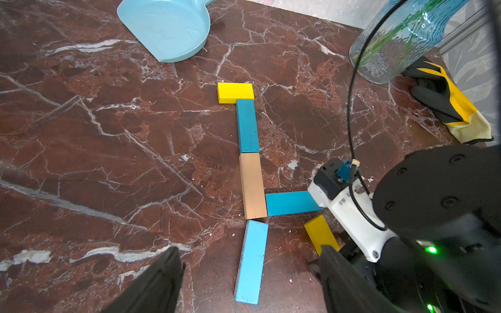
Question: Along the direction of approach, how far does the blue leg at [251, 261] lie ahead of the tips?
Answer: The blue leg at [251, 261]: 8.1 cm.

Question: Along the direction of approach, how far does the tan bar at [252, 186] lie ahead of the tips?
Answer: The tan bar at [252, 186]: 14.6 cm.

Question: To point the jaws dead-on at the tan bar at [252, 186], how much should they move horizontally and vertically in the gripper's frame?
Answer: The gripper should go 0.6 cm to the right and 6.5 cm down.

